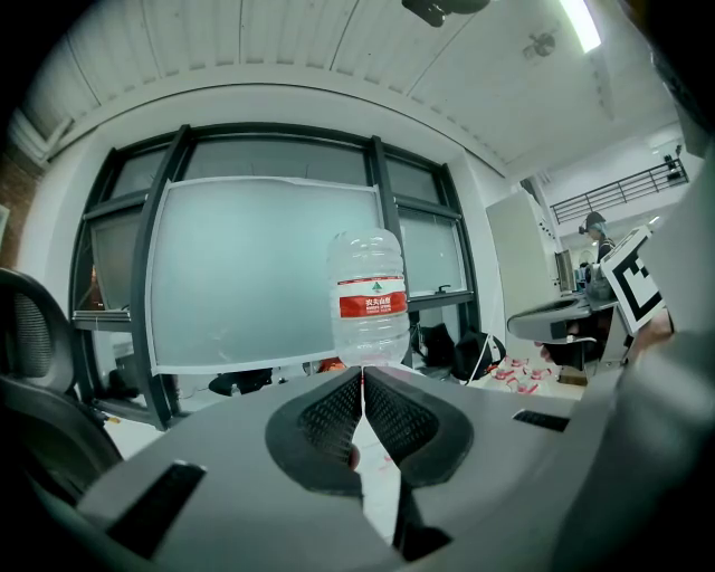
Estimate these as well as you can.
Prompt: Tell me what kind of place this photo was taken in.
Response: It is an indoor workspace with white walls, a pale ceiling and dark-framed windows.

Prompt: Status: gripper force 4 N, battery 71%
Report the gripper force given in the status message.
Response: The gripper force is 4 N.

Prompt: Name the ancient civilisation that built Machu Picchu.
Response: The Inca

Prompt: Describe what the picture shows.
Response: A wide-angle view past a gripper's dark jaws shows a large clear plastic water bottle with a red and white label, with big windows behind it and a black chair at the left.

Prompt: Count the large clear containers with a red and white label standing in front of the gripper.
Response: One

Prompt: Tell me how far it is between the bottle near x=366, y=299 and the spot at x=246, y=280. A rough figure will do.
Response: distance from the bottle near x=366, y=299 to the spot at x=246, y=280 is roughly 77 cm

